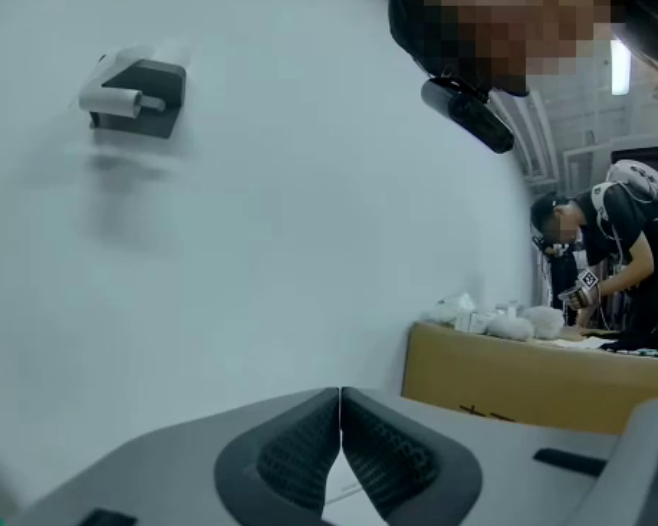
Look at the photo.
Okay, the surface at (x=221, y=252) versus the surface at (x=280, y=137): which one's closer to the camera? The surface at (x=221, y=252).
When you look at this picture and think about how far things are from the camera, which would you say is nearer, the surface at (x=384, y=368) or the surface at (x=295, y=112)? The surface at (x=295, y=112).
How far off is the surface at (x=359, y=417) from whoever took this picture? Around 0.082m.
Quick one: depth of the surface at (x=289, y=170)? Around 0.493m.
